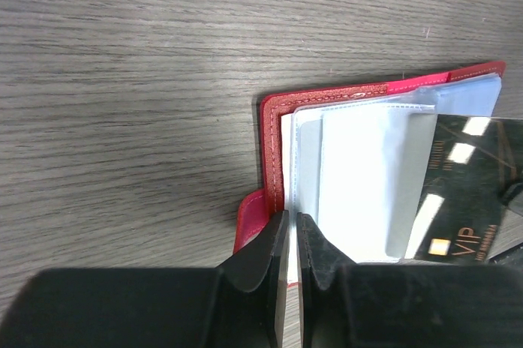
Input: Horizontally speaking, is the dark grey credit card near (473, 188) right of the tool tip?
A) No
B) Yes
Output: B
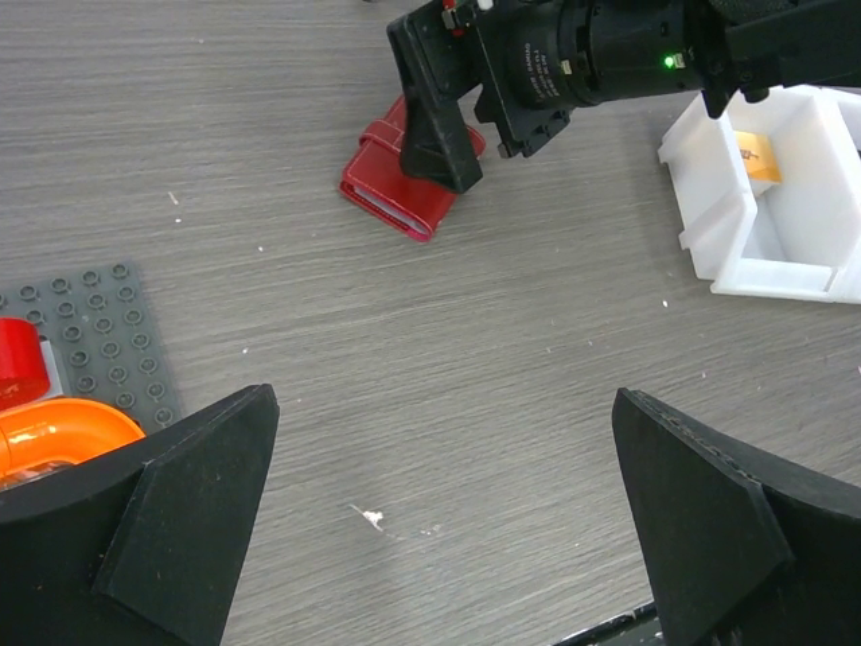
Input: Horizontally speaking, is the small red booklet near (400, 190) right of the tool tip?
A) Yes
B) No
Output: B
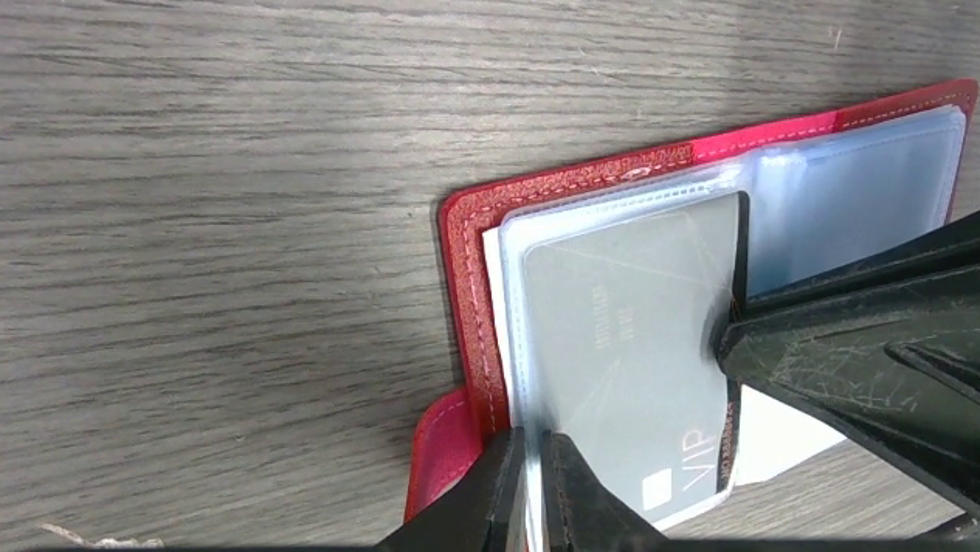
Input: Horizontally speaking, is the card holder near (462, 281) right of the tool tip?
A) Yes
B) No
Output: B
